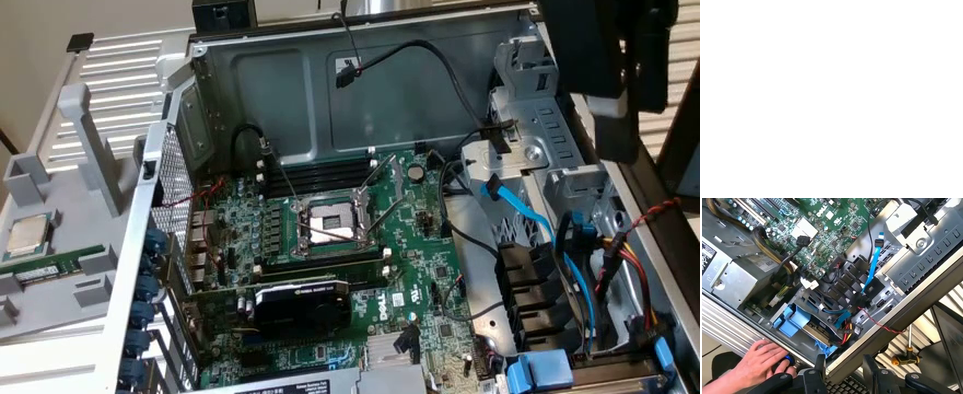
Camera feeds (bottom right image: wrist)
Query: Please tell me the depth of the point at (726, 322) as seen from the camera. In centimeters, please.
Result: About 45.2 cm
Query: Please tell me the depth of the motherboard at (824, 223) as seen from the camera. In centimeters, please.
Result: About 33.9 cm
Query: Please tell me the depth of the orange-handled screwdriver at (906, 358) as seen from the camera. In centimeters, please.
Result: About 48.0 cm
Query: Please tell me the depth of the point at (922, 326) as seen from the camera. In centimeters, please.
Result: About 46.1 cm
Query: Please tell me the depth of the point at (840, 245) as seen from the camera. In centimeters, please.
Result: About 35.6 cm
